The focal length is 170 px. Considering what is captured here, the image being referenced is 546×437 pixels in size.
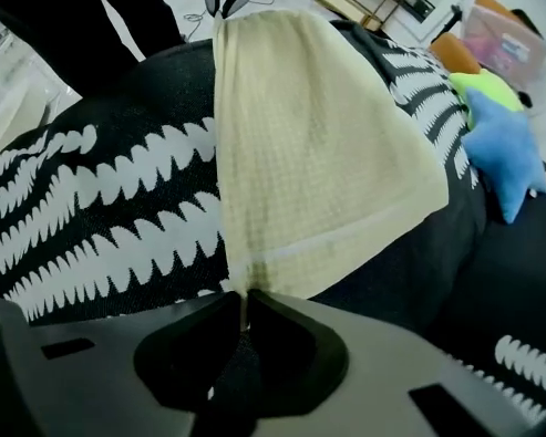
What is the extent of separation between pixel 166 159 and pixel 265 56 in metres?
0.167

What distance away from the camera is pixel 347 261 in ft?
0.495

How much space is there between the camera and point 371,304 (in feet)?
0.496

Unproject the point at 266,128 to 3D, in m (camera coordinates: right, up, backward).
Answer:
(-0.004, 0.079, -0.137)

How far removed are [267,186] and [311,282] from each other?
0.088 m

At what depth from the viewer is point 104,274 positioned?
9.3 cm

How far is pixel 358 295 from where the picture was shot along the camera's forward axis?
0.146 meters

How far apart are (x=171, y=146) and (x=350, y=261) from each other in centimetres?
19.0

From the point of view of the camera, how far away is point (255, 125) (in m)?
0.135

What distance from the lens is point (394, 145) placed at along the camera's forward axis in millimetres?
181

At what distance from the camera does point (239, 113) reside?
0.433 feet

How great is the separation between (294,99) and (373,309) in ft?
0.744

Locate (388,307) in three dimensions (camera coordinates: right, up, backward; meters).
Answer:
(0.127, -0.095, -0.157)

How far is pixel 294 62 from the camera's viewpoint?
0.157 m
